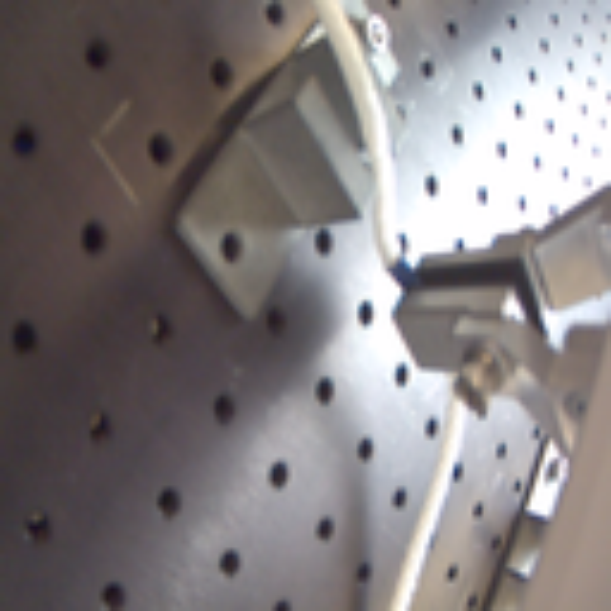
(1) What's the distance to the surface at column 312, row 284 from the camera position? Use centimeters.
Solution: 14.9
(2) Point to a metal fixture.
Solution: column 274, row 179
